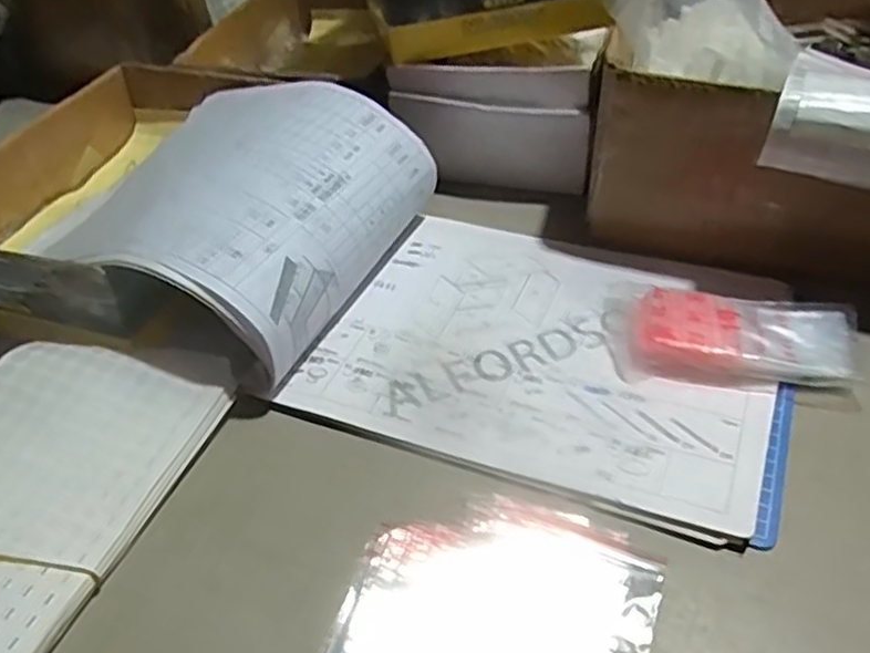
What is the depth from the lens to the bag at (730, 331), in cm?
44.7
